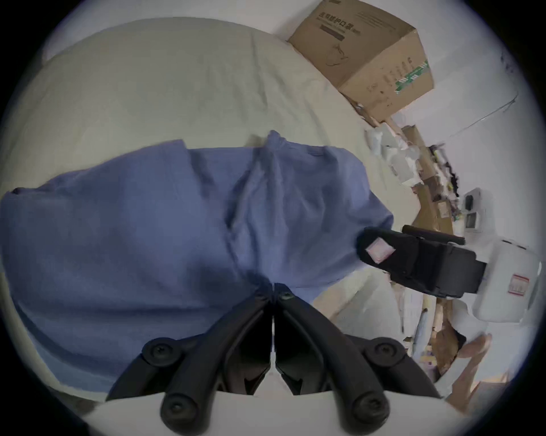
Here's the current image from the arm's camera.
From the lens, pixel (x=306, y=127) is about 22.8 centimetres away.
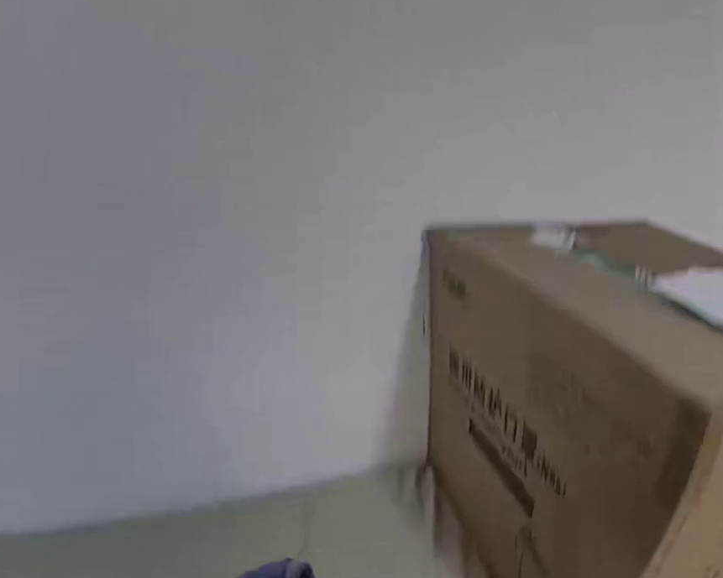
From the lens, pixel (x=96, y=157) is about 64.7 centimetres away.
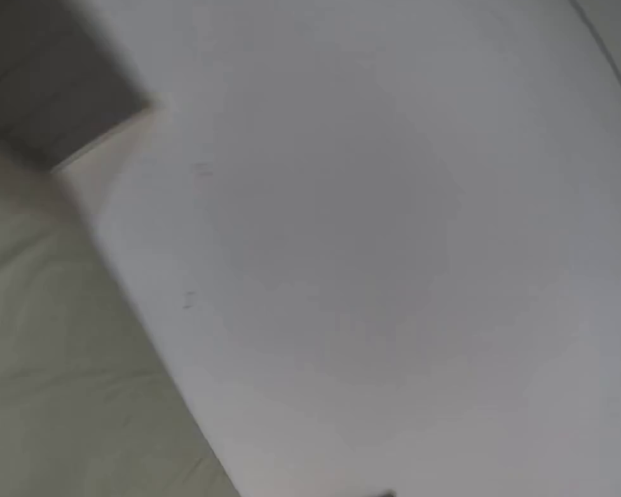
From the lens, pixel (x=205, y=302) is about 101.8 centimetres away.
